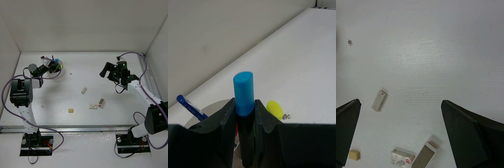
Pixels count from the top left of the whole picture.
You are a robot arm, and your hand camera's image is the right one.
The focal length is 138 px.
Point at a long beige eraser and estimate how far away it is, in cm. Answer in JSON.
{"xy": [379, 100], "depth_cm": 34.6}
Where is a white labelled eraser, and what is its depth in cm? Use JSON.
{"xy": [403, 157], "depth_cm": 31.0}
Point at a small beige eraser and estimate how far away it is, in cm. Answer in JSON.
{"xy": [354, 154], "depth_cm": 39.1}
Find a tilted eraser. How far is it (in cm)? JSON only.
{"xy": [423, 156], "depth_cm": 26.7}
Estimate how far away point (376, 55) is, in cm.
36.0
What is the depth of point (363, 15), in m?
0.38
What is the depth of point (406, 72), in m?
0.32
